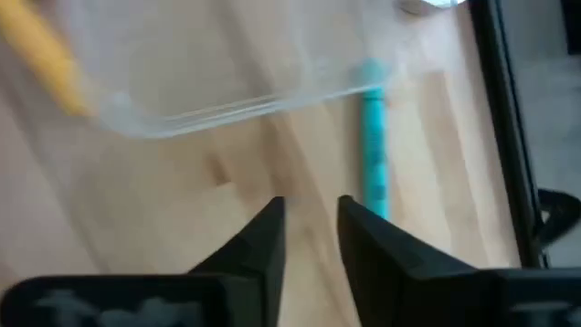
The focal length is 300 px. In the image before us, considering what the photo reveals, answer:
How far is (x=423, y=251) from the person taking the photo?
0.067 meters

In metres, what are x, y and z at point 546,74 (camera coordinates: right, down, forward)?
(0.290, -0.101, 0.334)

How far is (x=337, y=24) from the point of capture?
22.2 cm

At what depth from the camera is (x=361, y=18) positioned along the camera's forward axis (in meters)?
0.231

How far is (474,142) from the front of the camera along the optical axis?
29.4cm

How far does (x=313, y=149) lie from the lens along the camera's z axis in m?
0.219

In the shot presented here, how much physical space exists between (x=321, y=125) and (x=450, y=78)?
0.148m

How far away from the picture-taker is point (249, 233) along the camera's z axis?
0.075m

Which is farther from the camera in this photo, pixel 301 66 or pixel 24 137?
pixel 301 66

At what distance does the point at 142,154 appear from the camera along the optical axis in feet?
0.562

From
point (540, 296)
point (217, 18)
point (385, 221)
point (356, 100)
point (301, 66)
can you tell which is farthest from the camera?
point (356, 100)

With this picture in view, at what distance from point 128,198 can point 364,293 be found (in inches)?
5.70

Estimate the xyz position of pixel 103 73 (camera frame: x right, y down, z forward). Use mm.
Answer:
(-103, -50, 161)

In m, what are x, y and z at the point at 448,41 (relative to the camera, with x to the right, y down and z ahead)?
(0.145, -0.113, 0.272)

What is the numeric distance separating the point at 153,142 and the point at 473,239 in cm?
30.9

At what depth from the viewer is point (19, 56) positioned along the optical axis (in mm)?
146

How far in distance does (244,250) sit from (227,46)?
15.8 centimetres

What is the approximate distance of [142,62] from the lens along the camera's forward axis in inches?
6.65

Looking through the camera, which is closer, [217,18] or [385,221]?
[385,221]

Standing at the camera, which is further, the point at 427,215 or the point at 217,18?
the point at 427,215

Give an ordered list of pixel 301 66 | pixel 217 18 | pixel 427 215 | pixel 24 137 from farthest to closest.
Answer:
1. pixel 427 215
2. pixel 301 66
3. pixel 217 18
4. pixel 24 137

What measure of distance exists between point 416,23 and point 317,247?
0.207 m

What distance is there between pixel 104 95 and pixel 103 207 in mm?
63
